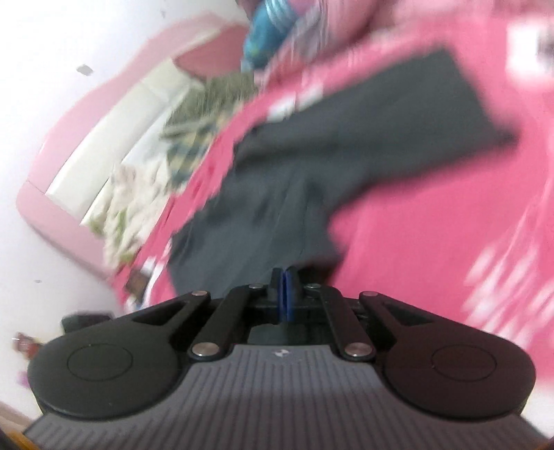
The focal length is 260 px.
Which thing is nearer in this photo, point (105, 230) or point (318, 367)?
point (318, 367)

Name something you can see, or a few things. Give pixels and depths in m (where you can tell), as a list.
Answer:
- pink headboard (103, 138): 0.840 m
- checked pillow (194, 138): 0.885 m
- blanket (432, 225): 0.186 m
- trousers (311, 172)

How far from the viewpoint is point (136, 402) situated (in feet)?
0.115

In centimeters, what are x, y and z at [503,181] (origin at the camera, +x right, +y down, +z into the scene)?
(18.4, -2.6, 15.5)

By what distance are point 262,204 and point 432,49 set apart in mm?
396

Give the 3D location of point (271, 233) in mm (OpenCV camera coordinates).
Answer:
(-12, 24, 298)

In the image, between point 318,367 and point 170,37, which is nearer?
point 318,367

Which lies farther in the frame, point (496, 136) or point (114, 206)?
point (114, 206)

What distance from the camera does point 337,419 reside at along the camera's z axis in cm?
3.6

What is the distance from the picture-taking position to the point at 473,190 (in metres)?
0.173

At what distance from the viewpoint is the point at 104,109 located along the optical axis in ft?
2.796

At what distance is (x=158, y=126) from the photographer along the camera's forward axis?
99.1 centimetres

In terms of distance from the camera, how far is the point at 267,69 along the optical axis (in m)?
0.797

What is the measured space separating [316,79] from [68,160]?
954 millimetres

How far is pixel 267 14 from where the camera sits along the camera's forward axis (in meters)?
0.612

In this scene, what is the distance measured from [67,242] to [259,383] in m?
1.031

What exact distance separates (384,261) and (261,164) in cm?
27.5

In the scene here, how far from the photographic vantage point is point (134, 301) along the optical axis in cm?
50.9
